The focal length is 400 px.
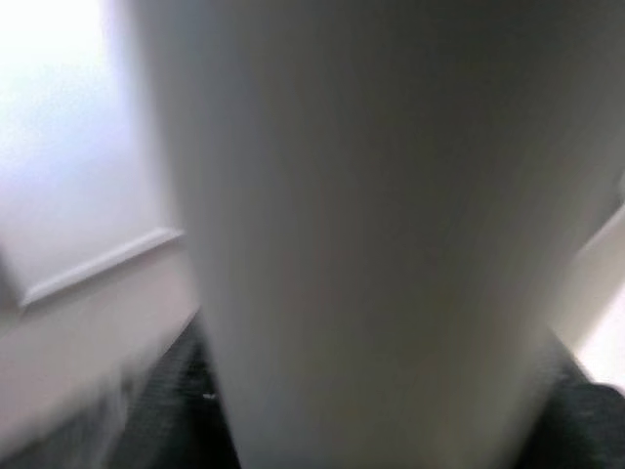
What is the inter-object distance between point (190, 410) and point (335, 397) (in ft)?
0.078

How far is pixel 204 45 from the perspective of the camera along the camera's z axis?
5.7cm

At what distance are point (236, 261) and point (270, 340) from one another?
14 mm

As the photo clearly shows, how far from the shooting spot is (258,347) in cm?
6.5

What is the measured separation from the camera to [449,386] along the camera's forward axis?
0.063 m

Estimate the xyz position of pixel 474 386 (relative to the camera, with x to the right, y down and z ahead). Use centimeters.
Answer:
(2.6, 2.6, 6.4)

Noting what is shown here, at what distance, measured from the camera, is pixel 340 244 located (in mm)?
52

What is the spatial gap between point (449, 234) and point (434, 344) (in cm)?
1.8

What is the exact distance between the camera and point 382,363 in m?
0.061

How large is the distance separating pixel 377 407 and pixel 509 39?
2.24 inches

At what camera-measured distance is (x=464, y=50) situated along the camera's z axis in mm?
46

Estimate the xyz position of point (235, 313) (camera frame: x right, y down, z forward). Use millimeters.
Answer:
(-13, 14, 65)

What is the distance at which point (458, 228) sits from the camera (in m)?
0.051

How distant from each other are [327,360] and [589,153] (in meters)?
0.052

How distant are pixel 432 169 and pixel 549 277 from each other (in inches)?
1.20

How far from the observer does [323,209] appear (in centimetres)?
5.1

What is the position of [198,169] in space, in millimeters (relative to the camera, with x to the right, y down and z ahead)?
(-17, -9, 59)

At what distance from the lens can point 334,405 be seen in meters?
0.066
